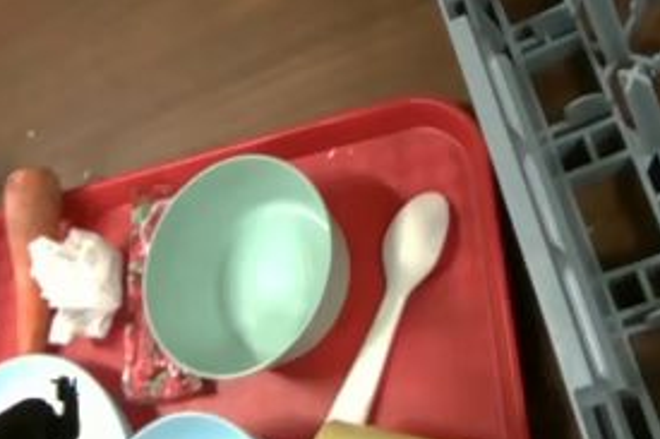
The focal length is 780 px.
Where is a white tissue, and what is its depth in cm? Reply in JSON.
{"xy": [75, 265], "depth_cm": 47.5}
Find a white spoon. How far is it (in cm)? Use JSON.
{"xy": [416, 231], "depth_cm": 40.6}
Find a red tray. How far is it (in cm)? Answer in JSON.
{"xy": [380, 154], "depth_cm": 44.7}
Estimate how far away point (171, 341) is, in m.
0.417
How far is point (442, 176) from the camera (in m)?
0.425
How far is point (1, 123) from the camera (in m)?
0.616
